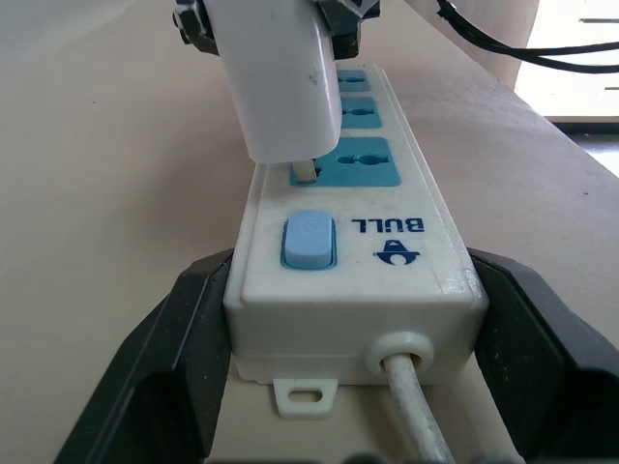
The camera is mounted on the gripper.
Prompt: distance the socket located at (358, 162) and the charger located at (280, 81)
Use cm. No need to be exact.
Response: 5 centimeters or so.

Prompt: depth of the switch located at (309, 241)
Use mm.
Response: Close to 91 millimeters.

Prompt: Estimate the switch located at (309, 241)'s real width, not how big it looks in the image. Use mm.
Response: I'd estimate 12 millimeters.

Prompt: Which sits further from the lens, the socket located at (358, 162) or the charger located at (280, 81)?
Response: The socket is further.

